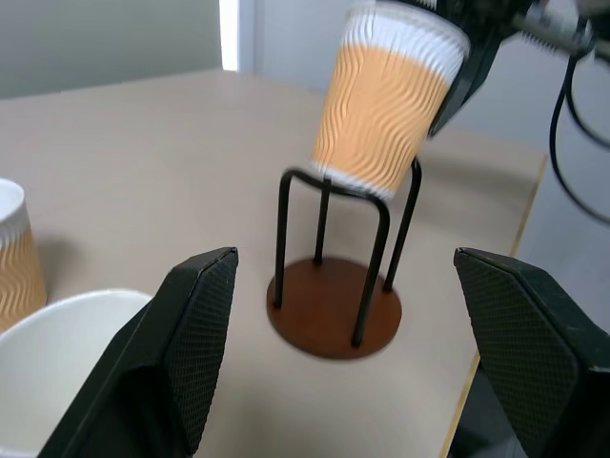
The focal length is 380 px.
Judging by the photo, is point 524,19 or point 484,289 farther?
point 524,19

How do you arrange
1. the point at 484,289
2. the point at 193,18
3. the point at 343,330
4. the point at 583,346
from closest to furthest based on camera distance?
the point at 583,346 → the point at 484,289 → the point at 343,330 → the point at 193,18

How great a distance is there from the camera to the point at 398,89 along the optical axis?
0.189m

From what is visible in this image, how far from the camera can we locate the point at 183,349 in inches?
2.56

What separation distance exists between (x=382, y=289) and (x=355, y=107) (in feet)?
0.495

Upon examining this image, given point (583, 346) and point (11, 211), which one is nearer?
point (583, 346)

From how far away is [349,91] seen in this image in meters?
0.197

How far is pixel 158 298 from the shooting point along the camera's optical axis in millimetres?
71

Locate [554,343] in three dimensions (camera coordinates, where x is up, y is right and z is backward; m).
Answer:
(-0.019, 0.042, -0.063)

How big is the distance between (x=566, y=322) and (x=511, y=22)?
19.9 centimetres

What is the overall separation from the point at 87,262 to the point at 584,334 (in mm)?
340

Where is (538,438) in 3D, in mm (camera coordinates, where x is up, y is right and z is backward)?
(-38, 42, -67)

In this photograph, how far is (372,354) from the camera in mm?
247

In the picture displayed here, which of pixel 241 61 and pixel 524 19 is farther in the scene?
pixel 241 61

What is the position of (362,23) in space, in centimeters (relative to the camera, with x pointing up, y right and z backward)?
(10.5, 2.9, -18.9)

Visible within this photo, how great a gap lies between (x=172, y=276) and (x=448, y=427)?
0.205 metres

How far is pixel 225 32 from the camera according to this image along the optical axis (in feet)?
3.263

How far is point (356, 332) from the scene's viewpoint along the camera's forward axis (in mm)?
238

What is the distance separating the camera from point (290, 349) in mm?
252

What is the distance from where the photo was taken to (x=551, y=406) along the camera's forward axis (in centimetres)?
6.3

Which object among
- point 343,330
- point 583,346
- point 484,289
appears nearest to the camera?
point 583,346

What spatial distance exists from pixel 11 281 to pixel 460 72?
0.296 m
